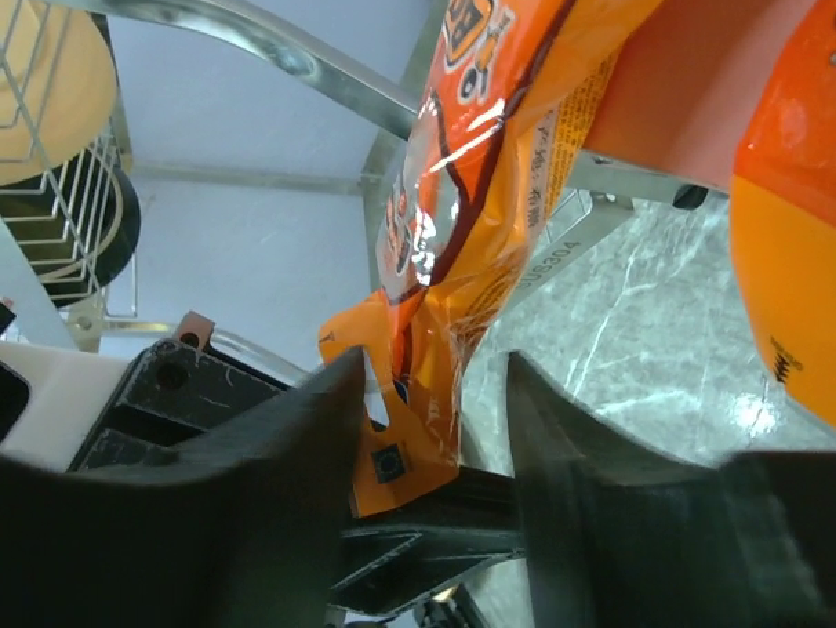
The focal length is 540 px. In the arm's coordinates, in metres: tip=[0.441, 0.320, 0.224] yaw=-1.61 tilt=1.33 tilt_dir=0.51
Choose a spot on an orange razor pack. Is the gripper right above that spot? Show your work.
Orange razor pack: at (476, 173)
Spot straight below the gripper: (432, 361)
Error right in the picture ≈ 0.051 m
Error up in the picture ≈ 0.036 m
Picture right, in the arm's axes = (cos(yaw), sin(yaw)) = (cos(-1.61), sin(-1.61)) = (-0.039, -0.999)
Picture up, in the arm's axes = (-sin(yaw), cos(yaw)) = (0.999, -0.039)
Move = error right × picture right + error up × picture up = 0.051 × (-0.039, -0.999) + 0.036 × (0.999, -0.039) = (0.034, -0.052) m
Goal = tip + move = (0.441, 0.320) + (0.034, -0.052) = (0.475, 0.268) m
Distance to move = √(0.034² + (-0.052)²) = 0.062 m
Lined up (within 0.02 m)? 0.062 ≥ 0.02, so no
